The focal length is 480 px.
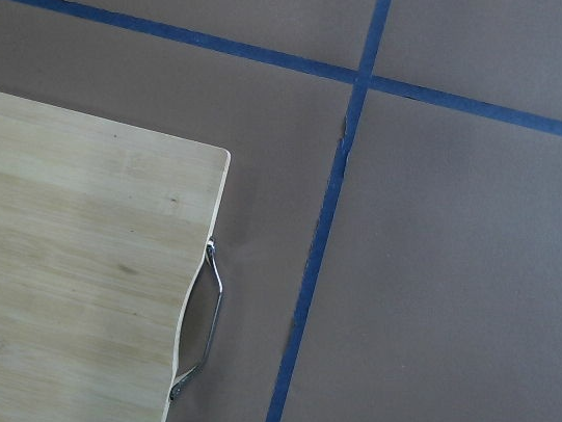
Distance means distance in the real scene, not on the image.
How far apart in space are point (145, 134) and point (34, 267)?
0.125 m

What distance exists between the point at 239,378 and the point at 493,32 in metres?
0.314

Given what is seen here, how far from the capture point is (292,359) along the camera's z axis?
354mm

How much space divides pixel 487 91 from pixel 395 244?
13.0 cm

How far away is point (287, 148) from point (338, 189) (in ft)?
0.159

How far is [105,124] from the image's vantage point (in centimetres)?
34.3

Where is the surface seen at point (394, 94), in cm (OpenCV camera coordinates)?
(8.3, -8.6, 35.3)

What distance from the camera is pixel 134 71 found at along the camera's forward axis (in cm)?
35.4

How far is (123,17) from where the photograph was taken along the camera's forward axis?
35.5cm

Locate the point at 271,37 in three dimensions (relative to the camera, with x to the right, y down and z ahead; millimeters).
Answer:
(-7, -128, 354)

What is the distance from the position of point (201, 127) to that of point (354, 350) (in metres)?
0.199

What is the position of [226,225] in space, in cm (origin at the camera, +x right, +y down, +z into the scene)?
(-4.0, 1.0, 35.3)

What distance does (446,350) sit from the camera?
0.354 m

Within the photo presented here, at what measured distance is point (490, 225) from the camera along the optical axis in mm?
353

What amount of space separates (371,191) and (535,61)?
0.152 meters

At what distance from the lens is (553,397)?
35.3 cm

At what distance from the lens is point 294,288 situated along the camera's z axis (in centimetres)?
35.4

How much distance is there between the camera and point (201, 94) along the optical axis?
354mm
